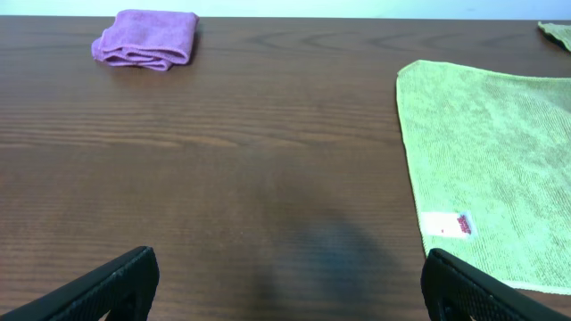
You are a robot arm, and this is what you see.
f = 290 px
the white tag @ (441, 224) maximum length: 0.048 m
more remote of the white tag @ (441, 224) and the green cloth @ (486, 119): The green cloth
